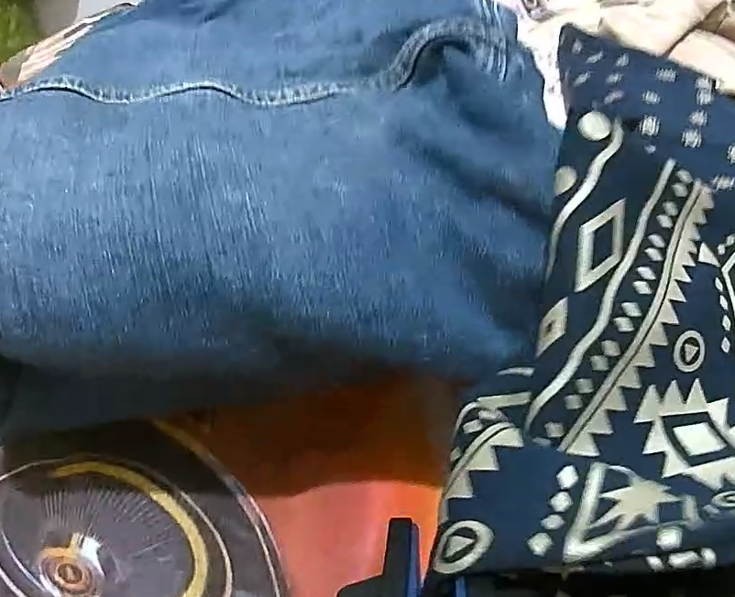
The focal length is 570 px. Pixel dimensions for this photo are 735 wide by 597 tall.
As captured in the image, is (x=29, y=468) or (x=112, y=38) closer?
(x=29, y=468)

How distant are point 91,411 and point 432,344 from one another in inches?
4.18

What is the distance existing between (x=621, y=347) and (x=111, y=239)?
0.136 metres

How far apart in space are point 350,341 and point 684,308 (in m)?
0.093

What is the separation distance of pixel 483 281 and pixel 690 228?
0.214 ft

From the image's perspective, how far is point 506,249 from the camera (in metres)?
0.152

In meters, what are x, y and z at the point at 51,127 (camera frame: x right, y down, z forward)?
(-0.106, -0.061, 0.162)

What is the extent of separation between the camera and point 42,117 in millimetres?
166

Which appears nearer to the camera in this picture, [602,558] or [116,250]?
[602,558]

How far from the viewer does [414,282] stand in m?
0.146

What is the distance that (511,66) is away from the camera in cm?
19.7

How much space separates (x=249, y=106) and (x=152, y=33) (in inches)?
3.98

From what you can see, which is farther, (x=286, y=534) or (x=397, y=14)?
(x=397, y=14)

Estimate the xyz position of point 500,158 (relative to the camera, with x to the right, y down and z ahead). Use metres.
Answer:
(0.039, -0.043, 0.163)

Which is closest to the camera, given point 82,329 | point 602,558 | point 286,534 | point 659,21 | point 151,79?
point 602,558

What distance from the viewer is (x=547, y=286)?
0.144m

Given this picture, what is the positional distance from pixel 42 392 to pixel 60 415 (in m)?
0.014

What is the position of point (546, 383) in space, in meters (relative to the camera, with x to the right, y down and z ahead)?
(0.046, 0.021, 0.138)

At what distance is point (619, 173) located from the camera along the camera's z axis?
14.4 centimetres

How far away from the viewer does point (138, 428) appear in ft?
0.650

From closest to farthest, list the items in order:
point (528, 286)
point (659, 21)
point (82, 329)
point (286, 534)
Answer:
point (82, 329) → point (528, 286) → point (286, 534) → point (659, 21)

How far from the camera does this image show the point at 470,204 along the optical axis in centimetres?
16.0

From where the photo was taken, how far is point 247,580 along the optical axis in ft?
0.514
